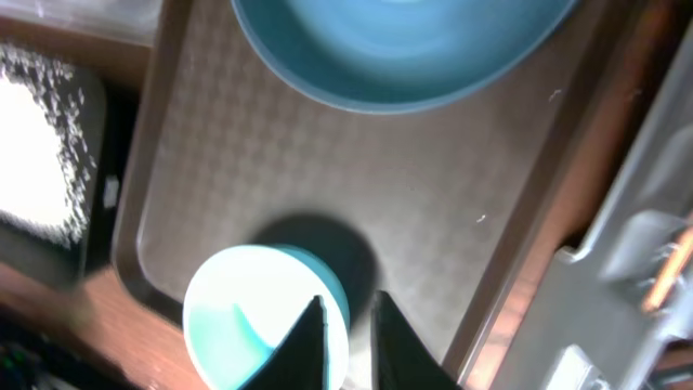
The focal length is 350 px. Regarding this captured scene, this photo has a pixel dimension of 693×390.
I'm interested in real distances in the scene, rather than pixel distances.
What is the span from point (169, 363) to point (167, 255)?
0.342 feet

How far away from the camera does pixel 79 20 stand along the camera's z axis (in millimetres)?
308

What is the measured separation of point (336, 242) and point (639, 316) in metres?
0.18

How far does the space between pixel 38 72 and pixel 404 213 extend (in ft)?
1.18

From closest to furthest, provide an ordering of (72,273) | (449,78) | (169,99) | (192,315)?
(449,78), (192,315), (169,99), (72,273)

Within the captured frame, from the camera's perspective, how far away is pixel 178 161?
0.29 m

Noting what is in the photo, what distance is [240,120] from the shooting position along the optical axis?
275 millimetres

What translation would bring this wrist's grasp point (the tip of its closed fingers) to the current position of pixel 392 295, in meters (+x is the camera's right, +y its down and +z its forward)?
(0.036, 0.039, 0.160)

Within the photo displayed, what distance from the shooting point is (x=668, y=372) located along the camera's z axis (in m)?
0.21

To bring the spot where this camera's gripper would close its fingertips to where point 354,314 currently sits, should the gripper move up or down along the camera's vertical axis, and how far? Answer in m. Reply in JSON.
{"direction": "down", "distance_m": 0.056}

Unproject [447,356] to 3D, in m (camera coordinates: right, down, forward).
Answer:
(0.074, 0.116, 0.247)

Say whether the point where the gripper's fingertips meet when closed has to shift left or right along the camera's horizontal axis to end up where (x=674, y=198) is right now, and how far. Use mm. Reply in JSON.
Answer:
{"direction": "right", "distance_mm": 137}

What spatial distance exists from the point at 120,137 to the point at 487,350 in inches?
13.16

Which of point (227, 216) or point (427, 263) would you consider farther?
point (227, 216)

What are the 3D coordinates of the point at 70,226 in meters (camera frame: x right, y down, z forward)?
(-0.262, 0.032, 0.334)

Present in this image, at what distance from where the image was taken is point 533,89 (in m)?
0.22

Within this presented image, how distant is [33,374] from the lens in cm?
37.8

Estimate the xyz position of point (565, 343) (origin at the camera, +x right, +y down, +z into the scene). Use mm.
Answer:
(110, 74, 172)

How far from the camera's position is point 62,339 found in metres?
0.36

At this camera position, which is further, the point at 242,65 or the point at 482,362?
the point at 242,65

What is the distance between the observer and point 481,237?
23.4 centimetres

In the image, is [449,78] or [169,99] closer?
[449,78]

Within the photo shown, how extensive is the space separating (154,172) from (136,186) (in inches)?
0.71

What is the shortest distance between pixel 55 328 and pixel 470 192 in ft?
1.41

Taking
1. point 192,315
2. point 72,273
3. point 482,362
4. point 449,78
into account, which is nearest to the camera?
point 449,78

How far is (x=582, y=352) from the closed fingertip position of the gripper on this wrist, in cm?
13.1

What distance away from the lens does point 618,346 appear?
0.451 feet
